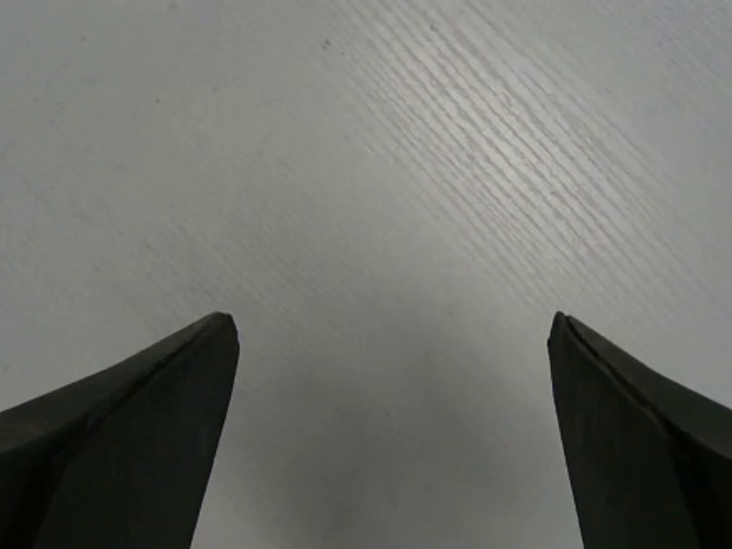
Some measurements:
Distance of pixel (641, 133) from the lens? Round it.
About 11 inches
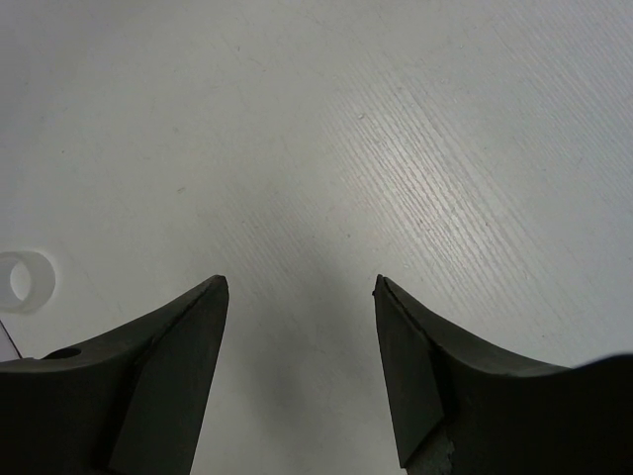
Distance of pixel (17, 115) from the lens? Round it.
About 13 inches
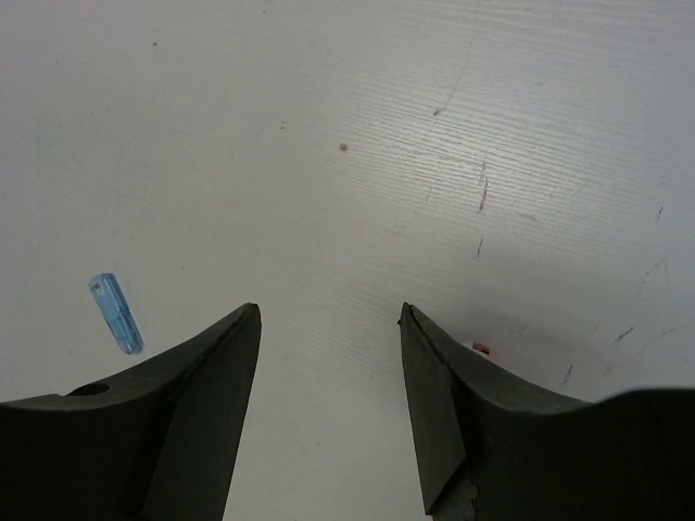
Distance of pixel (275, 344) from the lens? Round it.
About 14 inches
